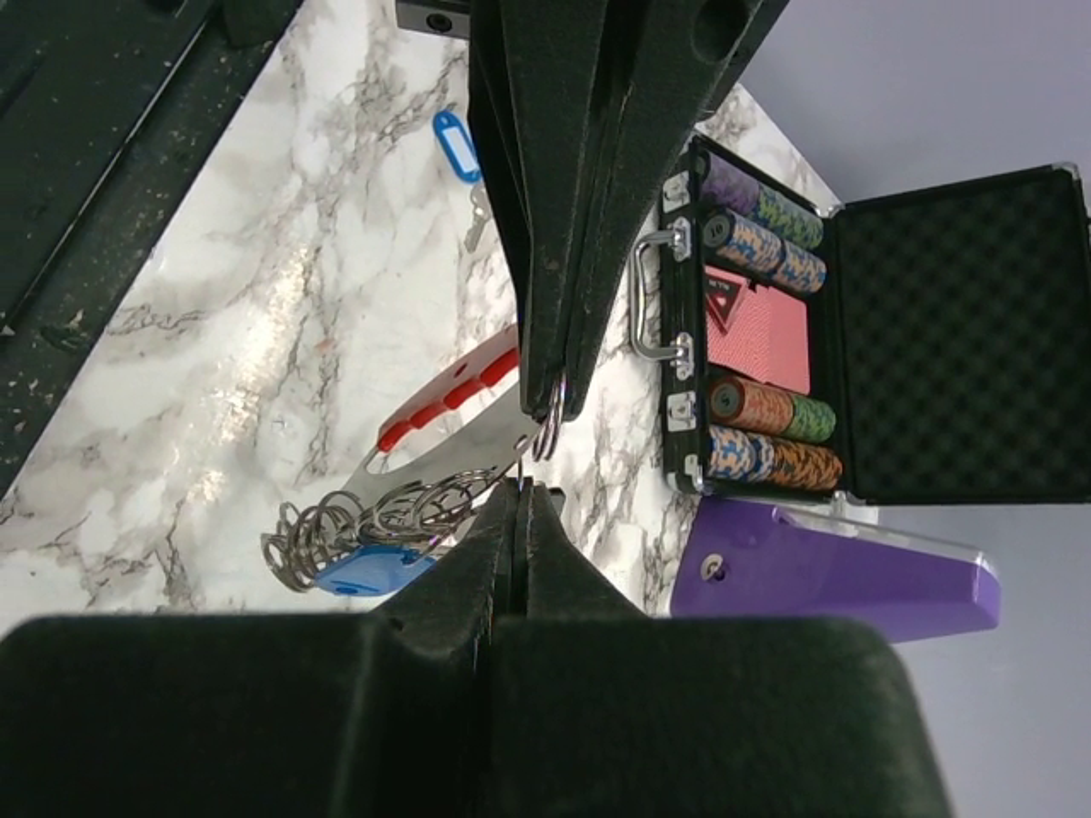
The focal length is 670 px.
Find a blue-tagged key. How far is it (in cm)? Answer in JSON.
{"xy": [452, 135], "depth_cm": 43.2}
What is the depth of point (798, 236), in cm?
62.3
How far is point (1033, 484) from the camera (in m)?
0.559
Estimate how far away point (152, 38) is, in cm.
32.8
